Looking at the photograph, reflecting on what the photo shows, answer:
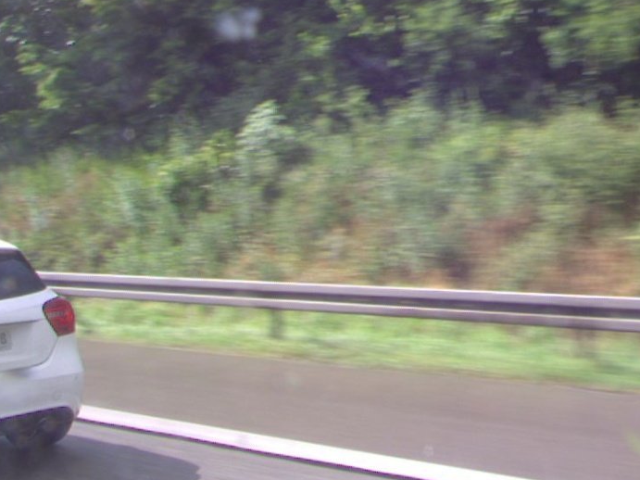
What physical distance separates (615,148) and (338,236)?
4.64 m

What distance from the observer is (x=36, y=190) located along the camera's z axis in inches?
868

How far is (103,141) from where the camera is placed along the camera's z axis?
23.8 metres

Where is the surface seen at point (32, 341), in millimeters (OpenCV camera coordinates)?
(-1535, 525, 5274)

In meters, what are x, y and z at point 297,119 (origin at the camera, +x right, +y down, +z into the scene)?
(-0.43, -2.50, 19.76)

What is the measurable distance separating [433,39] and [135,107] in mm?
8923

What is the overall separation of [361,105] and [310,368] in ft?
33.2

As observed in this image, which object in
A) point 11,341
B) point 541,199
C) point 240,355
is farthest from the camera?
point 541,199

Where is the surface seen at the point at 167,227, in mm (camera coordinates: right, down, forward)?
(-2722, -222, 17212)

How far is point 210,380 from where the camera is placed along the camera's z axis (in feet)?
28.8

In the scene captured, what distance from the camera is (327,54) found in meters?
19.1

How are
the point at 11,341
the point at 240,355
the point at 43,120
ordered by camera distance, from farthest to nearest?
the point at 43,120
the point at 240,355
the point at 11,341

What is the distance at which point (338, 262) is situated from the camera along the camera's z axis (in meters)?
14.3

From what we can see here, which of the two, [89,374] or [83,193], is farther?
[83,193]

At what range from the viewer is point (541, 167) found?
13.1m

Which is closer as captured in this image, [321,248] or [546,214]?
[546,214]

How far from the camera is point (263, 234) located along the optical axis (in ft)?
52.7

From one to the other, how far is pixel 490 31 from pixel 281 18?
6.15 metres

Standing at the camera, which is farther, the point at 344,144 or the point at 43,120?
the point at 43,120

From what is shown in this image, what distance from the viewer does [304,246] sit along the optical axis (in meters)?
15.6

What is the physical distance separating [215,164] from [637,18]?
27.7 feet

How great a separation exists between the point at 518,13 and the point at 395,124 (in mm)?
3173

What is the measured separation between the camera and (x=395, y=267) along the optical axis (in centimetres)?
1381
